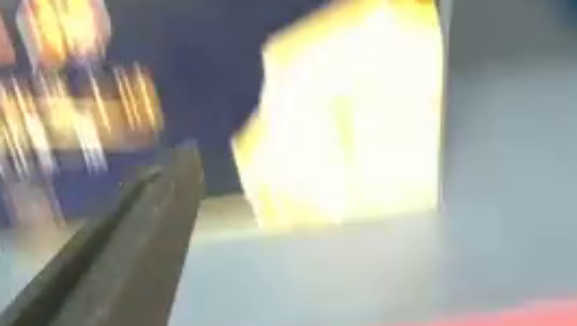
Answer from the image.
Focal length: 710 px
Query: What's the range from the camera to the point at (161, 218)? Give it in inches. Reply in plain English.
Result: Seen from the camera, the point at (161, 218) lies at a depth of 4.4 in.
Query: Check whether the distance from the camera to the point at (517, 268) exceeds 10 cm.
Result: Yes.
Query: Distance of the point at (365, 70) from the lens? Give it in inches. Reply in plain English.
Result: The depth of the point at (365, 70) is 9.0 in.
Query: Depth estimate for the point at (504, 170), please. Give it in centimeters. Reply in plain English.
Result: The camera is separated from the point at (504, 170) by 26.9 cm.
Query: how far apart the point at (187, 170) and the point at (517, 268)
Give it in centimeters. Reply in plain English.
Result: The direct distance between the point at (187, 170) and the point at (517, 268) works out to 14.6 cm.
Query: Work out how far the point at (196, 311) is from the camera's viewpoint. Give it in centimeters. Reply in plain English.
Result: The camera is separated from the point at (196, 311) by 23.8 cm.
